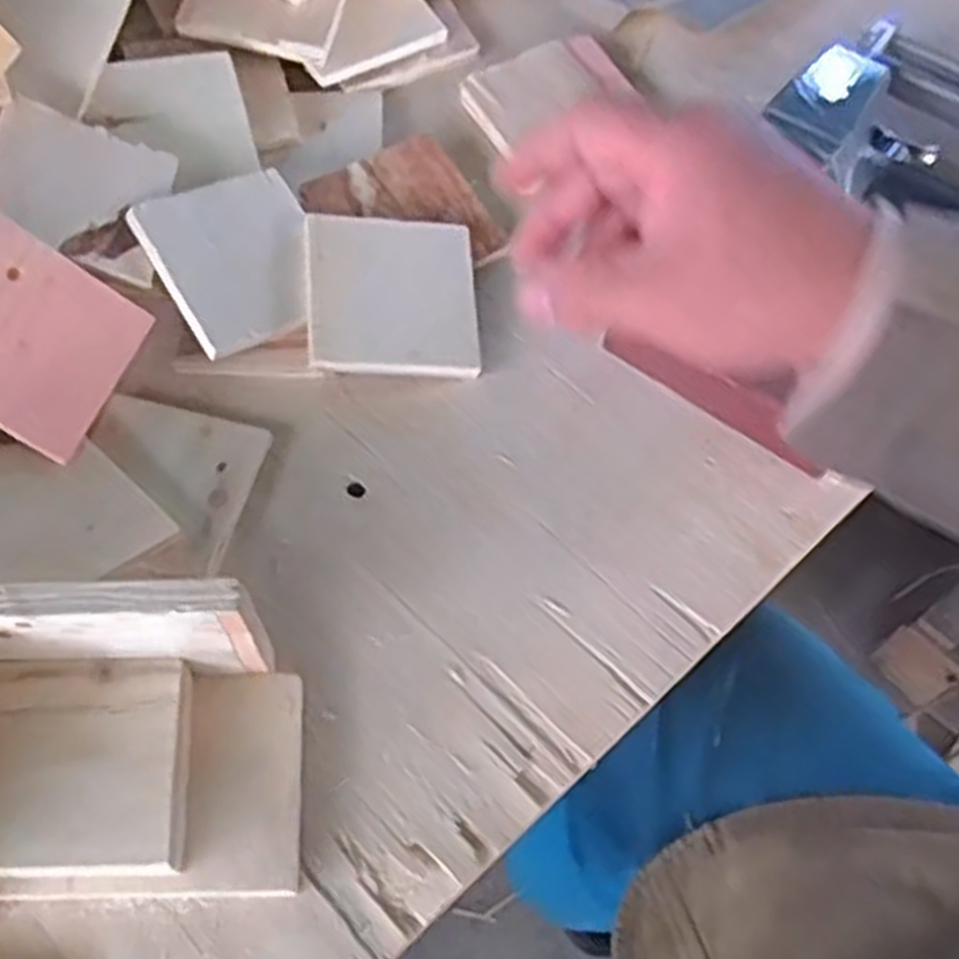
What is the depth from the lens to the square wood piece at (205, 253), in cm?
54.1
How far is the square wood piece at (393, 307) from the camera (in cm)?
54.7
